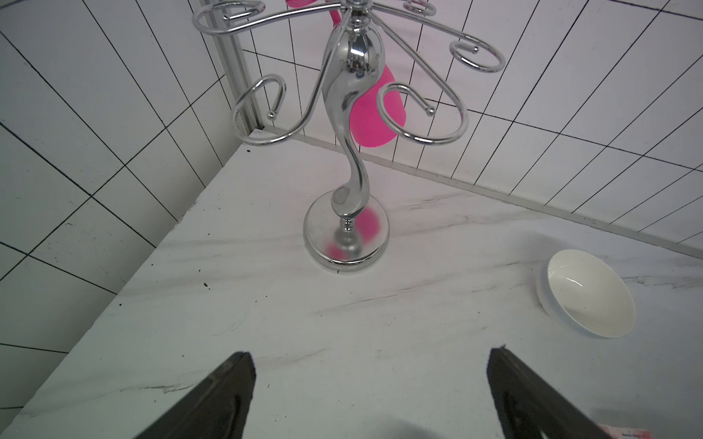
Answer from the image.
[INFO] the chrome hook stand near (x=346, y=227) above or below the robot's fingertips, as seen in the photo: Above
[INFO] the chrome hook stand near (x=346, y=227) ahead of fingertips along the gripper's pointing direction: 29.0cm
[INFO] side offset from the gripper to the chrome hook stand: Left 2.4cm
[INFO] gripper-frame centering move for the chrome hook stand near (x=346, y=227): Left 2.4cm, then down 10.3cm
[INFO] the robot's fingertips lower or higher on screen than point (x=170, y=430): Higher
